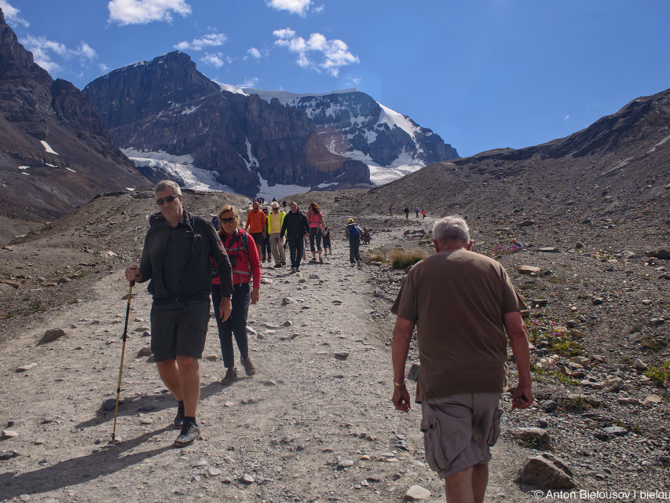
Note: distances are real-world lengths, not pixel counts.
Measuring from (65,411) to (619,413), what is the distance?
5555 mm

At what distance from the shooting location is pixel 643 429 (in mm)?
4091

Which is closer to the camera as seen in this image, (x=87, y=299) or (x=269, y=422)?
(x=269, y=422)

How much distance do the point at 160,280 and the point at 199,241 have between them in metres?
0.46

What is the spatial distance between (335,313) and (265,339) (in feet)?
5.77

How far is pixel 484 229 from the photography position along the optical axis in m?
28.8

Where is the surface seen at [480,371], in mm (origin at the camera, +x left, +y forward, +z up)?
(-804, 2472, -662)

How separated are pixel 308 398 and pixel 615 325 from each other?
5185 mm

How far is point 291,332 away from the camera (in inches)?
280

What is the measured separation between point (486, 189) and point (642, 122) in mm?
16021

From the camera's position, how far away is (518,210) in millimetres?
33849

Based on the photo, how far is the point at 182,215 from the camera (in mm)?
3973

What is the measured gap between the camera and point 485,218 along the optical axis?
3643cm

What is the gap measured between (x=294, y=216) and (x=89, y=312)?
17.3 ft

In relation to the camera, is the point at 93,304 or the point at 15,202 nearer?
the point at 93,304

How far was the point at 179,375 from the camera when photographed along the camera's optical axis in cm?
386

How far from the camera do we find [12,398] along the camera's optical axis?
5.00m

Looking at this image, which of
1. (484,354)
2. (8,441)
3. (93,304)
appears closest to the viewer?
(484,354)

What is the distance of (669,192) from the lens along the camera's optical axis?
75.6 ft

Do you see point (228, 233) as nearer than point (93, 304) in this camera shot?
Yes

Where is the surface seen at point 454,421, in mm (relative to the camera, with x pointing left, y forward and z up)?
(-647, 2421, -920)

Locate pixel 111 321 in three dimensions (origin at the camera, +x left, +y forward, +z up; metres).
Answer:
(3.92, 7.94, -1.24)

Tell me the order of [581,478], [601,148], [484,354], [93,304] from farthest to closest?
[601,148], [93,304], [581,478], [484,354]
